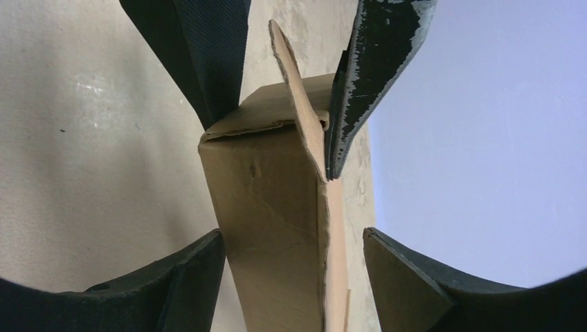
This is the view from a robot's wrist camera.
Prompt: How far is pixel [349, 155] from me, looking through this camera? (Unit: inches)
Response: 20.3 in

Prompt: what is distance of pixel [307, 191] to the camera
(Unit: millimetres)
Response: 104 mm

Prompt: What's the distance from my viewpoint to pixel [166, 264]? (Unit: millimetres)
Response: 93 mm

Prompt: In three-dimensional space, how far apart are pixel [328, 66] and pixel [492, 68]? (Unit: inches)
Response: 11.7 in

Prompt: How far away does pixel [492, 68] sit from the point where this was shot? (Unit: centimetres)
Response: 52.3 cm

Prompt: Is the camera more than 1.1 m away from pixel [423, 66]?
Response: No

